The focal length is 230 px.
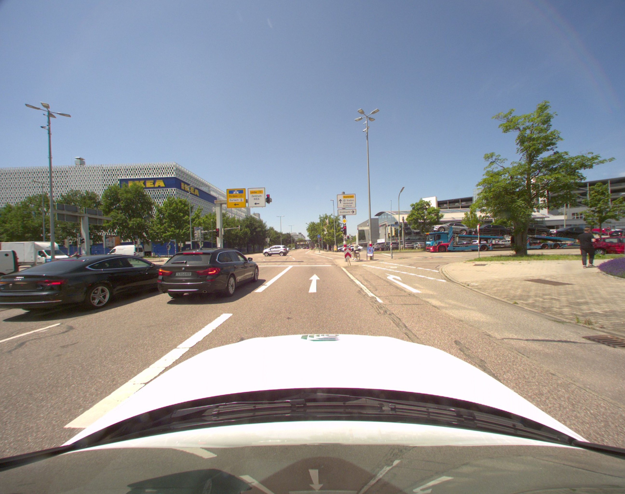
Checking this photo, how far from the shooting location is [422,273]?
41.5ft

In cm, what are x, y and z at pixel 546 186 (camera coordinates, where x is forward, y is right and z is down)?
(1828, 1796, -458)

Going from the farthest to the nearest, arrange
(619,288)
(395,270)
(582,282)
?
(395,270)
(582,282)
(619,288)

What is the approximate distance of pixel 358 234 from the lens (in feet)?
186

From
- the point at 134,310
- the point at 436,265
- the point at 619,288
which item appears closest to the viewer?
the point at 134,310

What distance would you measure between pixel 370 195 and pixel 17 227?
272ft

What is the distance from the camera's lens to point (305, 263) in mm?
20227

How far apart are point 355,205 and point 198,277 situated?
17.2 m

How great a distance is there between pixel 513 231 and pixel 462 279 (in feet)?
41.6

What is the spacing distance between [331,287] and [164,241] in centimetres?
6387

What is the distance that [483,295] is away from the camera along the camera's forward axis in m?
7.24

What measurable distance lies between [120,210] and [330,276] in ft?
231

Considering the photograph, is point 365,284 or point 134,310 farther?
point 365,284

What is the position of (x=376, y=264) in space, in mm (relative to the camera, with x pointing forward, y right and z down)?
(18443, 4713, 1426)

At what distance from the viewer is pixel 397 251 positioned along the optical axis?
120ft

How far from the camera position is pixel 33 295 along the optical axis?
5.19 m

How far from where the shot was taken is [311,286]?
8862 millimetres

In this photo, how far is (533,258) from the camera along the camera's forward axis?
1636 cm

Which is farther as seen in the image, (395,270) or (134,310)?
(395,270)

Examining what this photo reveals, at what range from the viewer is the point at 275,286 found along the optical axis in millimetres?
8798

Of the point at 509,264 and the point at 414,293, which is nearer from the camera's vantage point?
the point at 414,293

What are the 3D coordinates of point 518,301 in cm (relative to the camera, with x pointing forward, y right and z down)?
(643, 554, 152)

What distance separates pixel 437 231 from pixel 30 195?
376 ft
